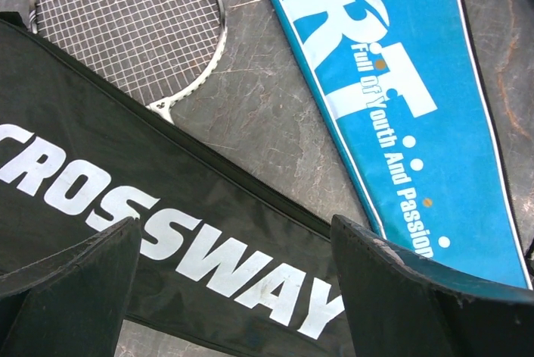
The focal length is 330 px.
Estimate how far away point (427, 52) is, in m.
0.34
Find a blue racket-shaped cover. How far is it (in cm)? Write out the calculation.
Position in the image: (383, 52)
Edge pixels: (342, 158), (493, 120)
Apparent size = √((493 - 342)² + (158 - 120)²) = 156 px
Real size ≈ 15.0 cm
Depth = focal length × real size / apparent size = 330 × 15.0 / 156 = 31.7 cm
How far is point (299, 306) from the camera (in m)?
0.28
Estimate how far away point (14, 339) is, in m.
0.07
